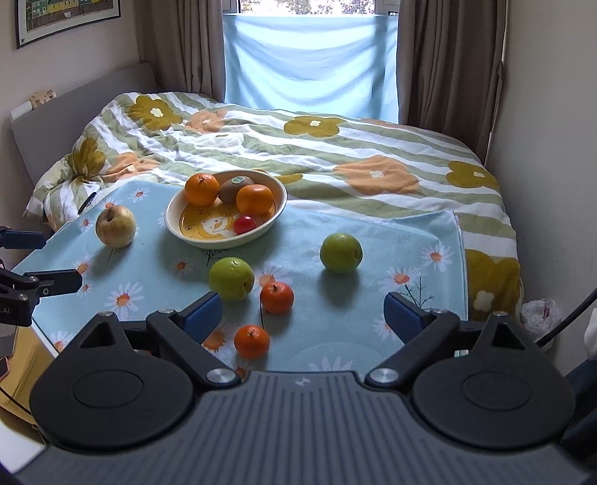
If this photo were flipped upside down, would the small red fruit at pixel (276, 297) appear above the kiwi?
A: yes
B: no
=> A
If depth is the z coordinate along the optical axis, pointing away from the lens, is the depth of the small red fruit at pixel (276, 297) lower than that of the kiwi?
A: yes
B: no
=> A
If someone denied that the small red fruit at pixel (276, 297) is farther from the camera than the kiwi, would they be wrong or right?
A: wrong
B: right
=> B
